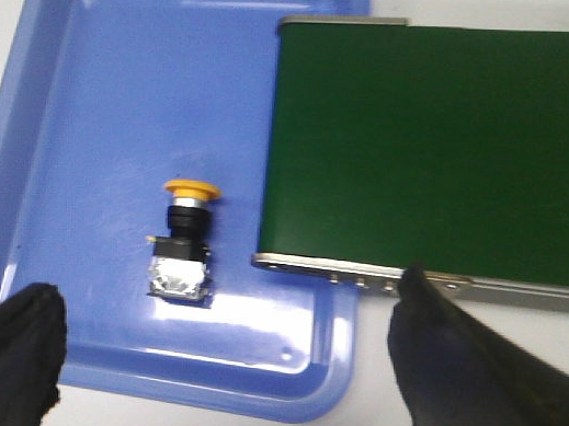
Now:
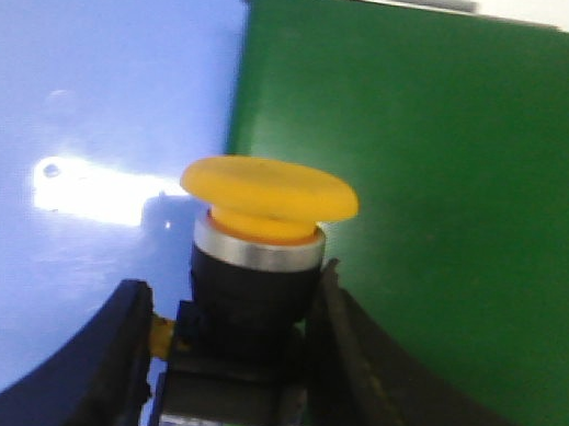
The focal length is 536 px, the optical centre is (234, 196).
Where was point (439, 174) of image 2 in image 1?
[403, 108]
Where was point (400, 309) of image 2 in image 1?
[383, 185]
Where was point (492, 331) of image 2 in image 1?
[445, 197]
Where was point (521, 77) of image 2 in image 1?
[452, 52]
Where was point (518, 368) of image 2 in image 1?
[465, 219]
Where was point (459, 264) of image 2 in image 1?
[420, 158]
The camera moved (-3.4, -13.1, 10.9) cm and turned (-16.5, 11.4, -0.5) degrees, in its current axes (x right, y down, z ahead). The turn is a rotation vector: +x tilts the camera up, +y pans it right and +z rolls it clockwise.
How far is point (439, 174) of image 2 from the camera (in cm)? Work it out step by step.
In image 1: (403, 108)
Lens distortion: small
Without the rotation = (403, 108) rotated by (16.5, -11.4, 0.5) degrees = (302, -55)
Parallax in y = -55 − 174 = -229 px
Pixels from centre = -55 − 196 = -251 px
Depth = (focal length × move down − pixels from centre × move ahead) / parallax = (536 × (-13.1) − (-251) × 10.9) / (-229) = (-7021.6 − (-2735.9)) / (-229) = -4285.7 / (-229) = 18.7 cm
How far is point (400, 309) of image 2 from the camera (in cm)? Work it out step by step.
In image 1: (383, 185)
Lens distortion: small
Without the rotation = (383, 185) rotated by (16.5, -11.4, 0.5) degrees = (277, 29)
Parallax in y = 29 − 309 = -280 px
Pixels from centre = 29 − 196 = -167 px
Depth = (focal length × move down − pixels from centre × move ahead) / parallax = (536 × (-13.1) − (-167) × 10.9) / (-280) = (-7021.6 − (-1820.3)) / (-280) = -5201.3 / (-280) = 18.6 cm
